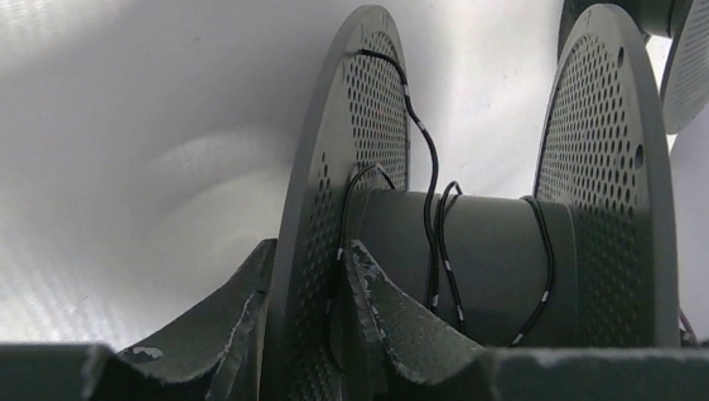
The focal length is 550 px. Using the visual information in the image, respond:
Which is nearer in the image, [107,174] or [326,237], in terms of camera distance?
[326,237]

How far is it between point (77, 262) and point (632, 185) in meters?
0.158

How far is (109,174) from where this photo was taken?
0.165 meters

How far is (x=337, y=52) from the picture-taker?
0.149 metres

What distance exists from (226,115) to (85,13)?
0.059m

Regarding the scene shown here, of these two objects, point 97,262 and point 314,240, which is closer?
point 314,240

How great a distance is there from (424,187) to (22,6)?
21.7 centimetres

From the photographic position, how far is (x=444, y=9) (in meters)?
0.254

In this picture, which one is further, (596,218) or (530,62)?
(530,62)

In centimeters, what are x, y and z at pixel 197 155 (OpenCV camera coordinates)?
(-5.5, -1.5, 18.7)

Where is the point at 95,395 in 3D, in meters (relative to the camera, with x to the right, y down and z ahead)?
(-0.015, 0.012, 0.032)

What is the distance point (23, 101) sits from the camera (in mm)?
139

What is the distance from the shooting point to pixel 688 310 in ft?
3.067

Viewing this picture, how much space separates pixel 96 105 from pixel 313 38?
3.28 inches

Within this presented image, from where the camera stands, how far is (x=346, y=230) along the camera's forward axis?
163 mm

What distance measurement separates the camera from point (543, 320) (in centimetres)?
16.1

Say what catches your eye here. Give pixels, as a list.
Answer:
- cable (428, 221)

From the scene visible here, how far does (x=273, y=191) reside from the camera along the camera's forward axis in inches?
8.70
